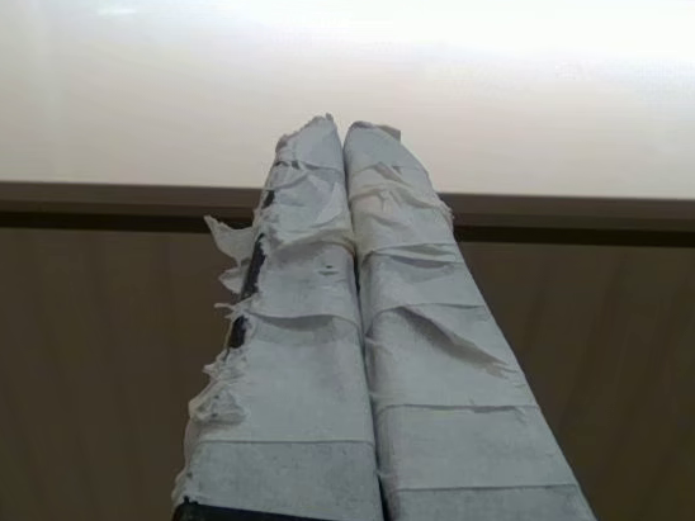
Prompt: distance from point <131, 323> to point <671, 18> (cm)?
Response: ~48.2 cm.

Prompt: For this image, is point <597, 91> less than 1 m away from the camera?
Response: Yes.

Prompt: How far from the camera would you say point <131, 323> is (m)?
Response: ~0.554 m.

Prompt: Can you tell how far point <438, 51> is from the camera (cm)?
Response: ~61.5 cm.

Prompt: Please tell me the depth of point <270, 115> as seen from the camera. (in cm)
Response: ~54.0 cm.

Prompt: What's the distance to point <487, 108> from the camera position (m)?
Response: ~0.563 m.

